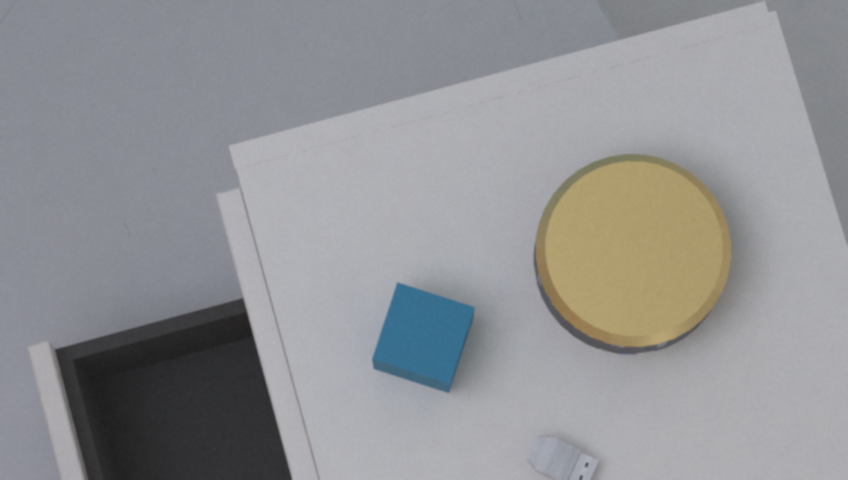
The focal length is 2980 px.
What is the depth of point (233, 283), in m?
1.746
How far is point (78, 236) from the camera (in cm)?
175.1
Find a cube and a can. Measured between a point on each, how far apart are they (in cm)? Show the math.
Cube: at (423, 337), depth ≈ 128.3 cm
Can: at (631, 254), depth ≈ 128.9 cm
Gap across the image ≈ 9.7 cm
Depth gap = 128.9 − 128.3 = 0.6 cm
Straight-line distance = √(gap across the image² + depth gap²) = √(9.7² + 0.6²) = 9.7 cm
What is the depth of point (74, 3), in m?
1.775
